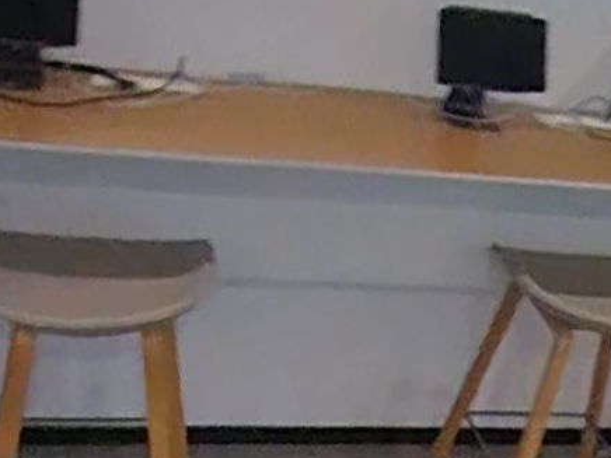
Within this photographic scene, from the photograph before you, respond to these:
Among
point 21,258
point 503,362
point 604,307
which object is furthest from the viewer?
point 503,362

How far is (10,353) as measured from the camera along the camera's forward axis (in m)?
1.876

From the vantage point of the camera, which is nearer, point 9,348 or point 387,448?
point 9,348

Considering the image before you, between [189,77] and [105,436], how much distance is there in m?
0.922

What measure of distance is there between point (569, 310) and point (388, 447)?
0.735 metres

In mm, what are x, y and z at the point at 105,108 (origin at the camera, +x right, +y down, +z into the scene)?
(-389, -235, 1692)

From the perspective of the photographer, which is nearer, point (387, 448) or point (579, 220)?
point (579, 220)

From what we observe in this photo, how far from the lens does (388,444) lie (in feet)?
7.715

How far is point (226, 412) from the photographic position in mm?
2468

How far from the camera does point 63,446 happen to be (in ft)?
7.179

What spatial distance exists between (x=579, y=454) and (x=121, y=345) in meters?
1.257

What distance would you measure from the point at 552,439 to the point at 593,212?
756 millimetres

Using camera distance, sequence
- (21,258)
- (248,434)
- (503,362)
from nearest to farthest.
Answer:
1. (21,258)
2. (503,362)
3. (248,434)

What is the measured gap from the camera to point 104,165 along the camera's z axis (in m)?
1.578

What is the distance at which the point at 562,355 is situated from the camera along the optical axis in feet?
6.299

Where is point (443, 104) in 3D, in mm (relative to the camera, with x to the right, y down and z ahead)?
(312, -282, 1938)

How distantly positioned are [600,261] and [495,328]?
293 millimetres

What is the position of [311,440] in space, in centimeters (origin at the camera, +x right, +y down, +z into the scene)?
(1.7, 57.1, 232.1)

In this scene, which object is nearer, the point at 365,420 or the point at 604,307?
the point at 604,307

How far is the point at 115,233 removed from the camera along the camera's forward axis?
1804mm

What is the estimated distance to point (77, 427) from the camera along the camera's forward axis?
2.059 metres

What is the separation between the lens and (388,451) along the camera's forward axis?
2.311 m

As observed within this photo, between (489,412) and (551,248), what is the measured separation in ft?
1.580
